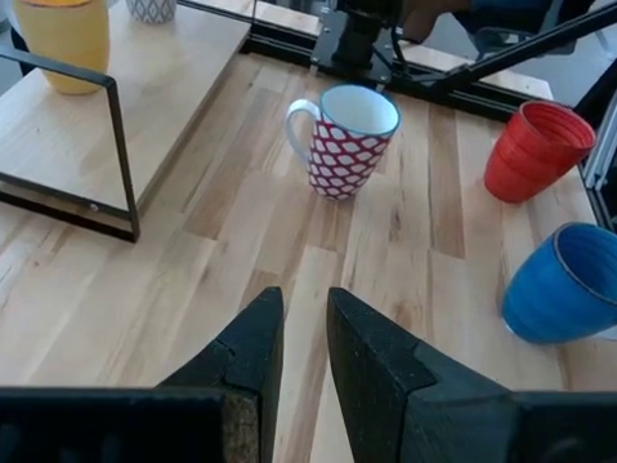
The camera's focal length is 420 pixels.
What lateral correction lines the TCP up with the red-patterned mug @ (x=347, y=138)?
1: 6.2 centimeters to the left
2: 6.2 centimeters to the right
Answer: 2
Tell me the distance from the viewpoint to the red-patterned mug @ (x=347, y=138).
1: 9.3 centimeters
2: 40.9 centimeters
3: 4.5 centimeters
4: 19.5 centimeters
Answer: 2
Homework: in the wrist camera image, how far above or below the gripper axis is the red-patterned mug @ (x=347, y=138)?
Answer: 0.4 centimeters up
